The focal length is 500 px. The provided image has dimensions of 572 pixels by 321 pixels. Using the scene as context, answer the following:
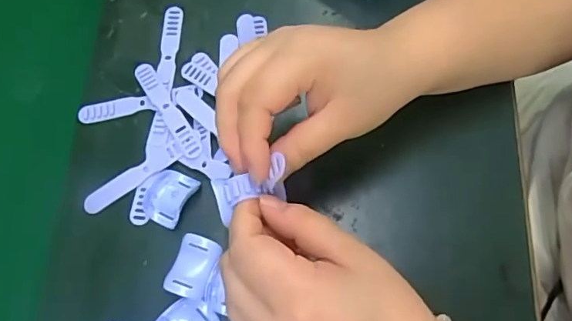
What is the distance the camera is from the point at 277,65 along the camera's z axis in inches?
10.09

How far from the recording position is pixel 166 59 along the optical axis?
15.90 inches

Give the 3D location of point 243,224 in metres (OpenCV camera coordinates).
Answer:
(-0.021, 0.032, 0.253)

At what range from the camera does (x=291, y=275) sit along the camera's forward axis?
22.9cm

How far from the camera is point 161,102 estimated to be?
1.249 ft

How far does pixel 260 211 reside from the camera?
26.2 cm

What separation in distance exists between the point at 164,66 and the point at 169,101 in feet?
0.116

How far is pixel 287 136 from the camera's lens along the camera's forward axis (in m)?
0.272

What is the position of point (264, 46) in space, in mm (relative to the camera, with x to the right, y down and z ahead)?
(-12, -63, 277)

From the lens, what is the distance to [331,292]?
0.757 ft

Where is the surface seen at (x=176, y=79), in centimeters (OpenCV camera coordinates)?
(-8.5, -6.3, 39.5)

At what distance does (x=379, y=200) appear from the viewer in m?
0.358

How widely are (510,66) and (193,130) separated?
0.761 ft

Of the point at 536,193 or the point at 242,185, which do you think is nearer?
the point at 242,185

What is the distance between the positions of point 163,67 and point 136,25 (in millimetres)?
52

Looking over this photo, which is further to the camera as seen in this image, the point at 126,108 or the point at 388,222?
the point at 126,108

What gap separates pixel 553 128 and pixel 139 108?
351mm

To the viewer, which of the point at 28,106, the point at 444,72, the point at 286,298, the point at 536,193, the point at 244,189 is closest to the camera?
the point at 286,298

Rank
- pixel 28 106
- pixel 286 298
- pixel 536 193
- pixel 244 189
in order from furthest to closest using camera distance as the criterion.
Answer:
pixel 28 106 → pixel 536 193 → pixel 244 189 → pixel 286 298

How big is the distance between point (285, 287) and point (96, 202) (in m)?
0.196

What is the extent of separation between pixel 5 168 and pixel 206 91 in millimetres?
618

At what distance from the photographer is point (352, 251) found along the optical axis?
0.254 m

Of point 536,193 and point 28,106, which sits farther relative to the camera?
point 28,106
